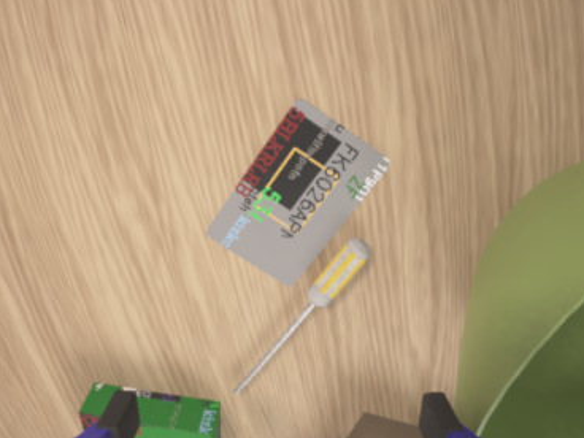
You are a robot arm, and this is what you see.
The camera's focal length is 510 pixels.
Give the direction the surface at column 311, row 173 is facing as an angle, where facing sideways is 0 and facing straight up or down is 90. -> 90°.
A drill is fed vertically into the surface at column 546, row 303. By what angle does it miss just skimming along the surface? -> 5°.
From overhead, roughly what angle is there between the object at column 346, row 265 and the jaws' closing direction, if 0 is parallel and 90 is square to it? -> 57°.
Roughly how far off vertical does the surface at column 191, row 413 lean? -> 0°.
